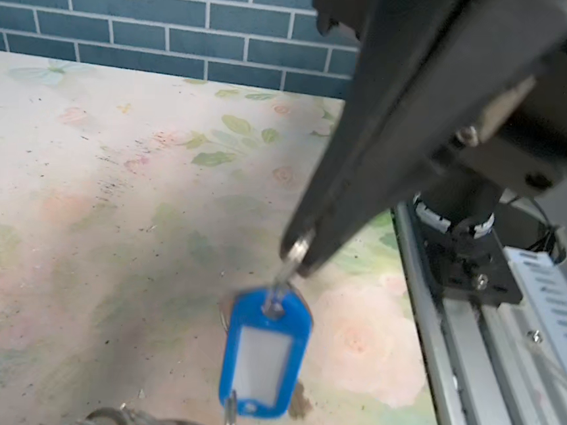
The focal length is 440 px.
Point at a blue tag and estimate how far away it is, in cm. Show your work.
Position in the image: (268, 341)
Edges: (226, 345), (303, 357)
Apparent size = sqrt((303 - 226)**2 + (357 - 345)**2) = 78 px
Physical size ~ 2.2 cm
Depth = focal length * physical size / apparent size = 440 * 2.2 / 78 = 12.4 cm
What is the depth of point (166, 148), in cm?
49.9
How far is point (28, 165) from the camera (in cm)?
45.6
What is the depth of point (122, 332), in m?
0.313
